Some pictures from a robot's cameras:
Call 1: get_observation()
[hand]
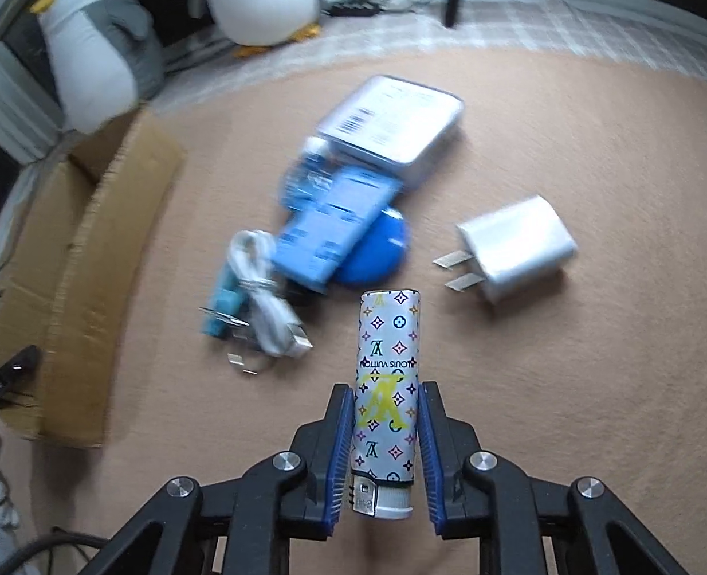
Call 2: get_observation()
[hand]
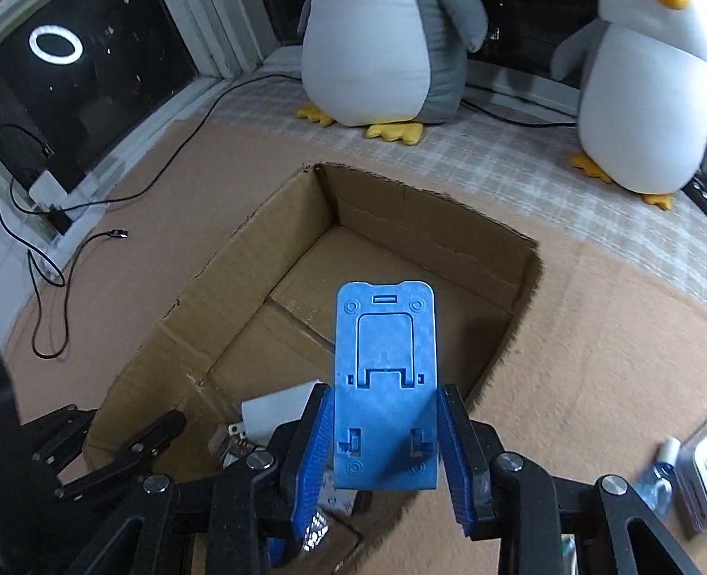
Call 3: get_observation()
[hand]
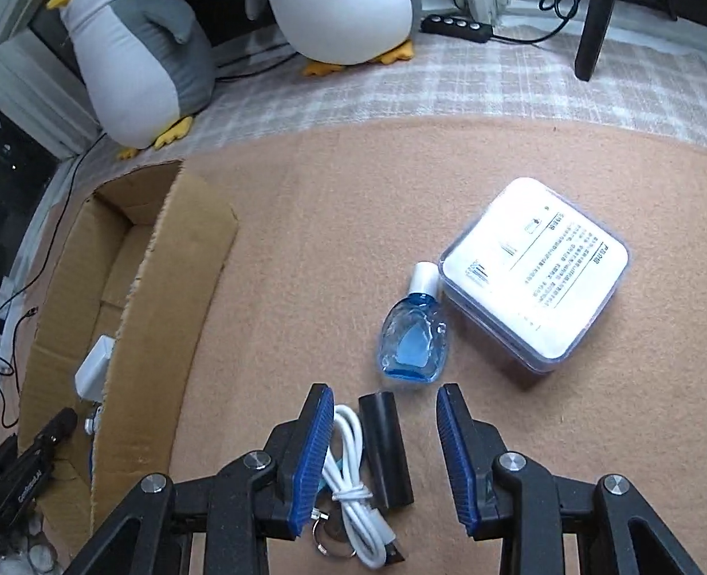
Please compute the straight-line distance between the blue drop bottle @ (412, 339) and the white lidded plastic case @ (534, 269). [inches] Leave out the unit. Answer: 2.4
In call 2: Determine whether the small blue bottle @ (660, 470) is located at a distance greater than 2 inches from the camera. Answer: yes
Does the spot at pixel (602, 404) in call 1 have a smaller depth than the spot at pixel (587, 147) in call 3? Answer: yes
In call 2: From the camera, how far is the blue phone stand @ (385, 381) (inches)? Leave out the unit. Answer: 4.7
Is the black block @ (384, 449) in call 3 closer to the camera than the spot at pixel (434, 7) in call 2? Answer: yes
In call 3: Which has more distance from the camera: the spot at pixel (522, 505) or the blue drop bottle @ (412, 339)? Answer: blue drop bottle @ (412, 339)
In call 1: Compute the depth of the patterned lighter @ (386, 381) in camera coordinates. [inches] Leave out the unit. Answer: 4.4
